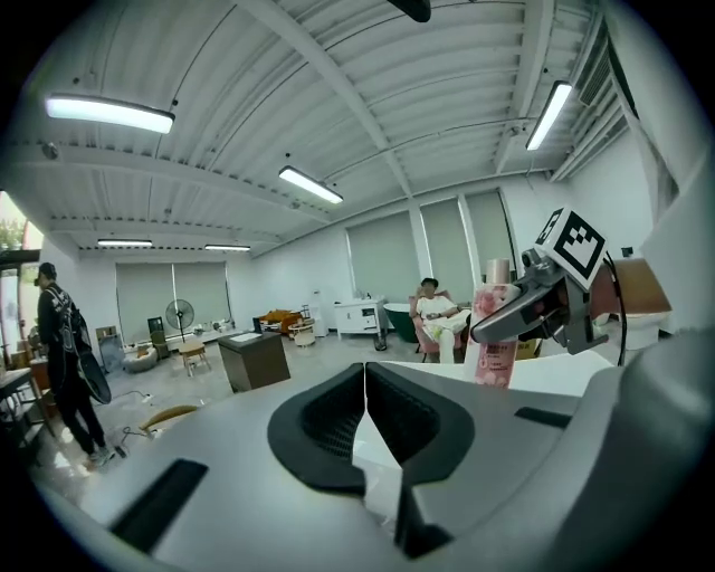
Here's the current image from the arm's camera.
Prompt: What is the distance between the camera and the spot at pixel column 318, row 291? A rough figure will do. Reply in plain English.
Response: The camera is separated from the spot at pixel column 318, row 291 by 400 cm.

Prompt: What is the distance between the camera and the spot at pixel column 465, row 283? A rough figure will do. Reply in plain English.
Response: The camera is separated from the spot at pixel column 465, row 283 by 299 cm.

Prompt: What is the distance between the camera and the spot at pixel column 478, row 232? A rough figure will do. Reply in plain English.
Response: The camera is separated from the spot at pixel column 478, row 232 by 279 cm.

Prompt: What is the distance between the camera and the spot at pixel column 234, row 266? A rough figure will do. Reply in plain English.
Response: The camera is separated from the spot at pixel column 234, row 266 by 511 cm.

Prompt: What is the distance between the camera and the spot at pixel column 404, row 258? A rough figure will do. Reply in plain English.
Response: The camera is separated from the spot at pixel column 404, row 258 by 342 cm.

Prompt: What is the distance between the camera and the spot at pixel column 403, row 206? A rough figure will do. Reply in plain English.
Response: The camera is separated from the spot at pixel column 403, row 206 by 326 cm.

